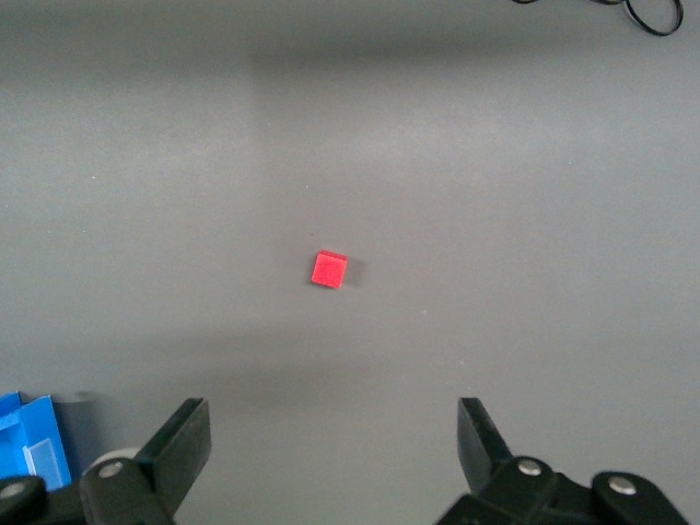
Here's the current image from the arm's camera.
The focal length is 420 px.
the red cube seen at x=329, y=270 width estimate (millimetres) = 37
